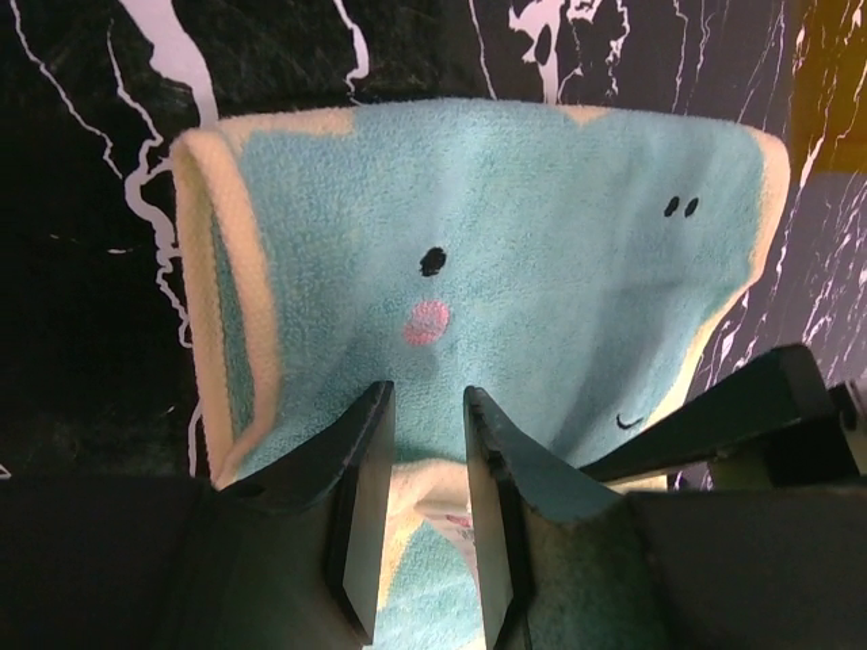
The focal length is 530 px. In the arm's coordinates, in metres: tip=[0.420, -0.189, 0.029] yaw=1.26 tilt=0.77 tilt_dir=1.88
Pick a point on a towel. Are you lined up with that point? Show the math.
Towel: at (552, 257)
Going straight down, the gripper lands at: (413, 387)
Offset right in the image ≈ 0.052 m
Offset up in the image ≈ 0.030 m
Image right, in the arm's axes = (cos(yaw), sin(yaw)) = (cos(1.26), sin(1.26)) = (0.306, 0.952)
Image up, in the arm's axes = (-sin(yaw), cos(yaw)) = (-0.952, 0.306)
Move = offset right × image right + offset up × image up = 0.052 × (0.306, 0.952) + 0.030 × (-0.952, 0.306) = (-0.013, 0.059) m
Goal = tip + move = (0.420, -0.189) + (-0.013, 0.059) = (0.407, -0.130) m
Distance to move = √((-0.013)² + 0.059²) = 0.060 m
Lined up (within 0.02 m)? 0.060 ≥ 0.02, so no
